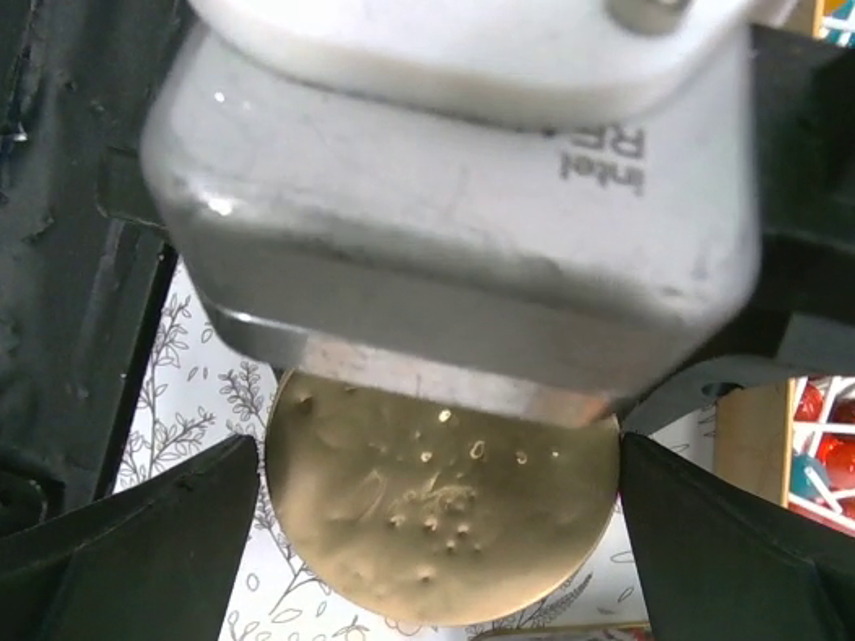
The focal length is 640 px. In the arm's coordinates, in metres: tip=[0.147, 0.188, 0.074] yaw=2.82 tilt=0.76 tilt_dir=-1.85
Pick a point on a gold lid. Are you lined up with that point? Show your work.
Gold lid: pixel (436, 514)
Spot straight below the gripper: (436, 450)
Offset right in the image ≈ 0.000 m
Offset up in the image ≈ -0.015 m
Image right, in the arm's axes = (cos(yaw), sin(yaw)) = (cos(2.82), sin(2.82)) = (-0.949, 0.316)
Image up, in the arm's axes = (-sin(yaw), cos(yaw)) = (-0.316, -0.949)
Move = offset right · image right + offset up · image up = 0.000 · (-0.949, 0.316) + (-0.015) · (-0.316, -0.949) = (0.005, 0.014) m
Goal = tip + move = (0.147, 0.188) + (0.005, 0.014) = (0.152, 0.202) m
Distance to move = √(0.005² + 0.014²) = 0.015 m
Lined up (within 0.02 m)? 0.015 < 0.02, so yes
